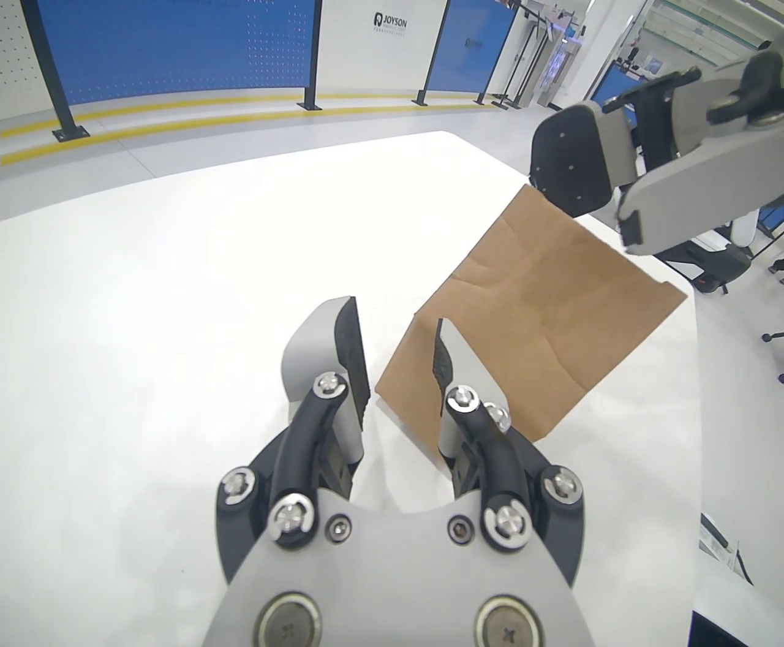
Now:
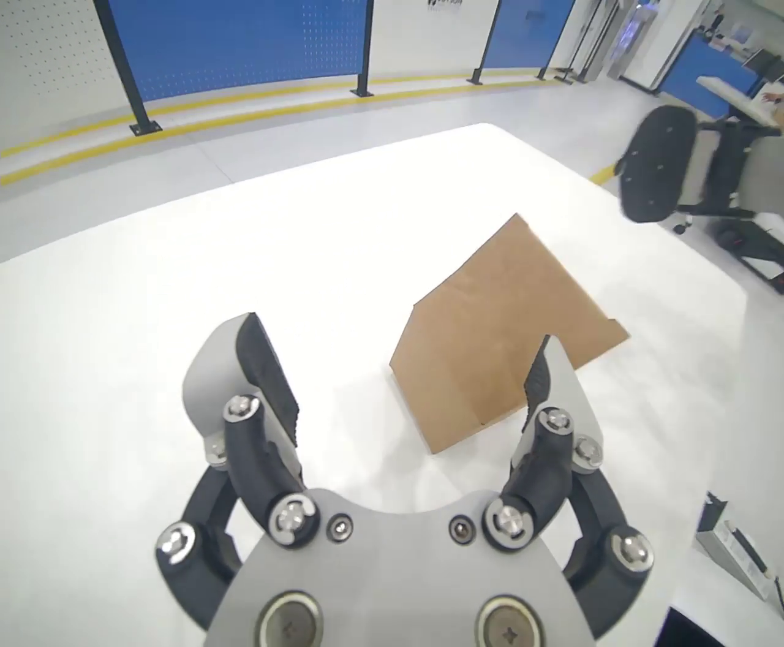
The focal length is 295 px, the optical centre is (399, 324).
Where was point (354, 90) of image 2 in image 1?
[301, 103]
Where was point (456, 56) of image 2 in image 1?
[402, 77]
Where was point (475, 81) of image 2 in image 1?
[420, 102]
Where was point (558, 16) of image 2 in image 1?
[494, 44]
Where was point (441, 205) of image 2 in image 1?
[411, 203]
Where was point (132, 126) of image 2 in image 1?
[55, 132]
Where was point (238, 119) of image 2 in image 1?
[176, 126]
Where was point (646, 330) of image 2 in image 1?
hidden
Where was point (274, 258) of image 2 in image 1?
[232, 254]
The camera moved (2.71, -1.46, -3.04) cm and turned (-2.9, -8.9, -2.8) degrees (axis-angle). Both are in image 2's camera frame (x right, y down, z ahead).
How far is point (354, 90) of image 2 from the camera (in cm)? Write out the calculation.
Same point in image 1: (301, 103)
Lens distortion: too large to triangulate
Depth by eye ≈ 219.0 cm
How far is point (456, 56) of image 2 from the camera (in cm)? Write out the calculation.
Same point in image 1: (402, 77)
Lens distortion: too large to triangulate
Depth by eye ≈ 253.1 cm
